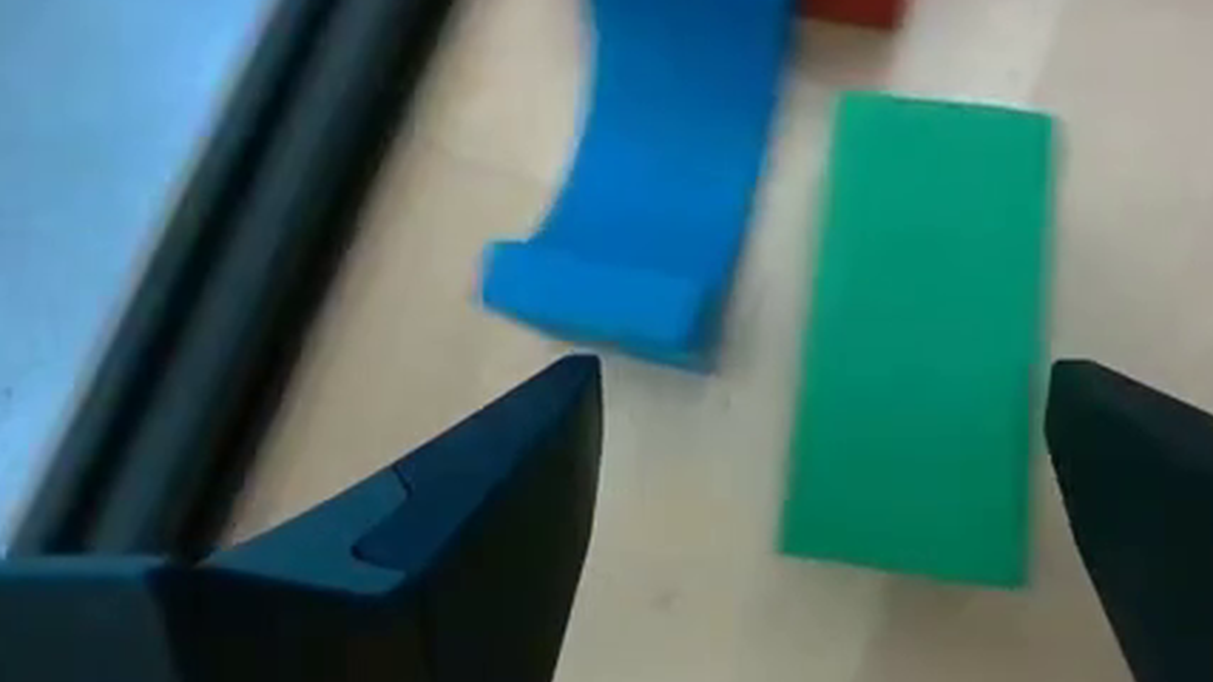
### Which horizontal direction in the frame leads the green block at [910, 481] to the blue arch?
(1) left
(2) right
1

### Would a 5 centimetres gap between the fingers be too small for the green block at [910, 481]?
(1) No
(2) Yes
1

### Looking at the frame, which way is the blue arch from the green block at [910, 481], up or down?
(1) down
(2) up
2

